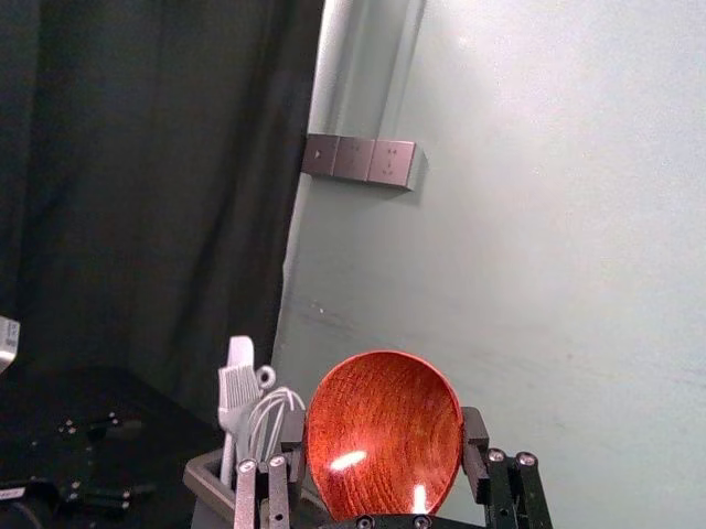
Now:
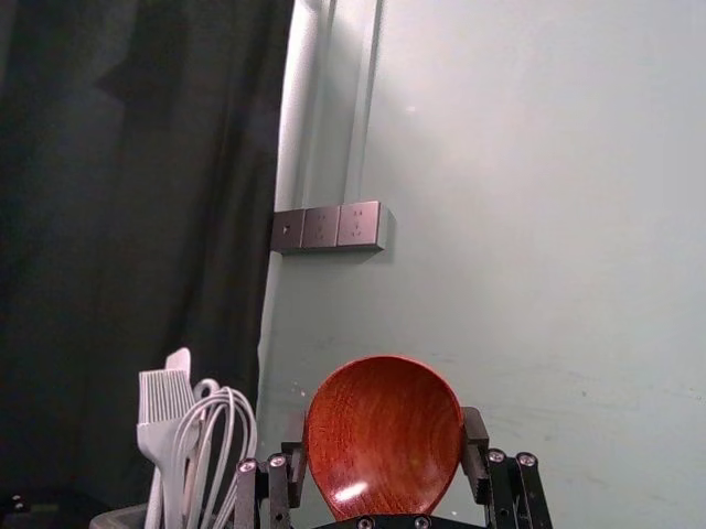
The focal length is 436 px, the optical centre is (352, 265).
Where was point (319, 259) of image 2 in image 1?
[348, 188]
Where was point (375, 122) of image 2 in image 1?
[423, 50]
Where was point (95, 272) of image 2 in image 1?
[137, 188]
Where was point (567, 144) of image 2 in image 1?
[617, 117]
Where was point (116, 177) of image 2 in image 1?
[155, 92]
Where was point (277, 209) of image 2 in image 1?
[311, 131]
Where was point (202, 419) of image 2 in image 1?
[266, 406]
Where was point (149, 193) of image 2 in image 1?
[187, 109]
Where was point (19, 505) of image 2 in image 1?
[115, 421]
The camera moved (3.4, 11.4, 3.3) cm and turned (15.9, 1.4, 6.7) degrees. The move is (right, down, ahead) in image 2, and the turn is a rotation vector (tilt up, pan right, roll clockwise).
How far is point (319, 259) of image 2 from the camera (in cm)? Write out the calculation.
Same point in image 1: (348, 188)
Lens distortion: small
Without the rotation = (348, 188) rotated by (-15.9, -1.4, -6.7) degrees = (336, 311)
Disparity in y = 311 − 259 = 52 px
Pixels from centre = 311 − 265 = 46 px
Depth = (focal length × move down − pixels from centre × move ahead) / disparity = (436 × 11.4 − 46 × 3.3) / 52 = (4970.4 − 151.8) / 52 = 4818.6 / 52 = 92.7 cm
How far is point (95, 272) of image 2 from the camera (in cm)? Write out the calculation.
Same point in image 1: (137, 188)
Lens distortion: small
Without the rotation = (137, 188) rotated by (-15.9, -1.4, -6.7) degrees = (124, 336)
Disparity in y = 336 − 272 = 64 px
Pixels from centre = 336 − 265 = 71 px
Depth = (focal length × move down − pixels from centre × move ahead) / disparity = (436 × 11.4 − 71 × 3.3) / 64 = (4970.4 − 234.3) / 64 = 4736.1 / 64 = 74.0 cm
